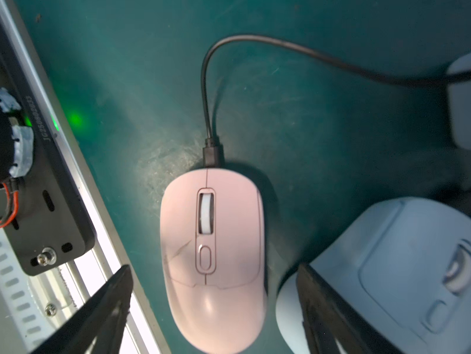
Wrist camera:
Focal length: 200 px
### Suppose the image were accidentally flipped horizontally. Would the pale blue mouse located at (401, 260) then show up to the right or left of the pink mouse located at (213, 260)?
Left.

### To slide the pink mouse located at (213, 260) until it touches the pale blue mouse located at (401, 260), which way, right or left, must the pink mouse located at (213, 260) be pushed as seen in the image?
Right.

